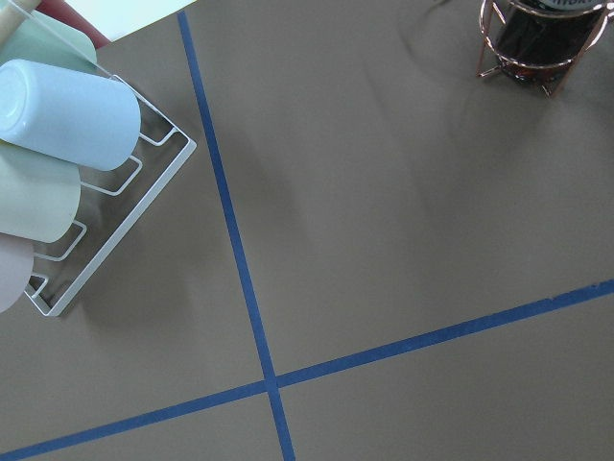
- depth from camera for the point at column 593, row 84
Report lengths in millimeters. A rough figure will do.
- 360 millimetres
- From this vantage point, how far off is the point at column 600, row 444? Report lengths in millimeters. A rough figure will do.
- 313 millimetres
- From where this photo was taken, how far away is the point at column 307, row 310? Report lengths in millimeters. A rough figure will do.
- 386 millimetres
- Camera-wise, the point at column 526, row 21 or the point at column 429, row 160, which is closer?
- the point at column 526, row 21
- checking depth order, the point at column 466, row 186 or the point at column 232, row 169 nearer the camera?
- the point at column 466, row 186
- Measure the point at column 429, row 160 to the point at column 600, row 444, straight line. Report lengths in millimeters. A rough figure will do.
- 245 millimetres
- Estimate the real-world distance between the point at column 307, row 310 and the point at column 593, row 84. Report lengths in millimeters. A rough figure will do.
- 299 millimetres
